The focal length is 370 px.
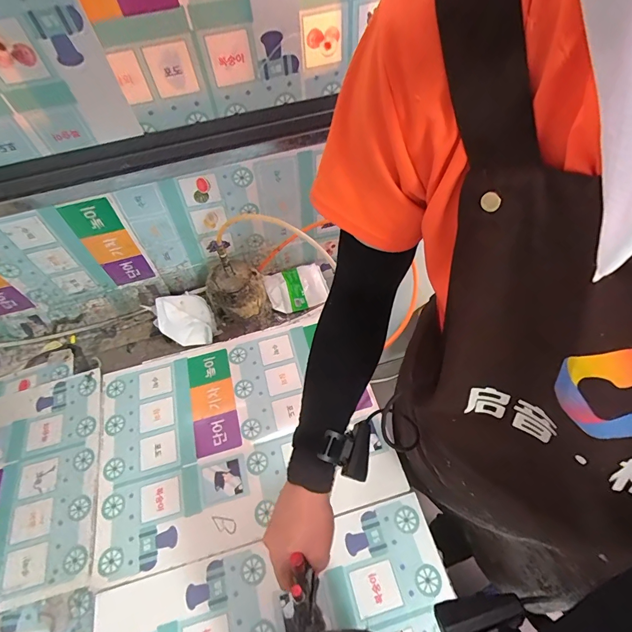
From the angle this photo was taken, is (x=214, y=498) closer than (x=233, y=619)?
No

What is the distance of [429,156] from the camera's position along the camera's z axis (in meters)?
0.256

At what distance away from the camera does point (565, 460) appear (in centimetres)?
30.6

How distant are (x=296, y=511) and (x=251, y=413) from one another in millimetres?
314

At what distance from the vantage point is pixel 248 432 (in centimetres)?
70.4

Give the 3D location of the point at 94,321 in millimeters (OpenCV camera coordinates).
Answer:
(-514, 13, 859)

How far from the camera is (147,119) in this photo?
1.922 ft

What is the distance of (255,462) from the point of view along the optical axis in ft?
2.224

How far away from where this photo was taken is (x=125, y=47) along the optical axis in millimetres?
505

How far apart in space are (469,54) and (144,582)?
771 millimetres

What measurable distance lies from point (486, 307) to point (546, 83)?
0.453 feet

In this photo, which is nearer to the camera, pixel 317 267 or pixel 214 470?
pixel 214 470

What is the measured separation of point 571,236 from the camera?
0.221 m

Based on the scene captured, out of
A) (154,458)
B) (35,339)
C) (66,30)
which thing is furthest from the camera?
(35,339)

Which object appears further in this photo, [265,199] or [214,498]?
[265,199]

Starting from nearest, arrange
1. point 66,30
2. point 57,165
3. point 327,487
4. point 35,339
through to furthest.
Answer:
point 327,487
point 66,30
point 57,165
point 35,339

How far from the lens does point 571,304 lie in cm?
23.7

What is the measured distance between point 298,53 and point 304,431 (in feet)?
1.848

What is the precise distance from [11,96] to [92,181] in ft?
0.473

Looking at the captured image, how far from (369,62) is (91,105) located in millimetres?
519

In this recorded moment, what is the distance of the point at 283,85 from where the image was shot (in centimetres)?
61.0

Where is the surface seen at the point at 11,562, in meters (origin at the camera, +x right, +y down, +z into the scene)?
(-0.506, 0.411, 0.616)

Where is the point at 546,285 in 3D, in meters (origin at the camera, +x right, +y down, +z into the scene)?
(0.149, -0.020, 0.240)
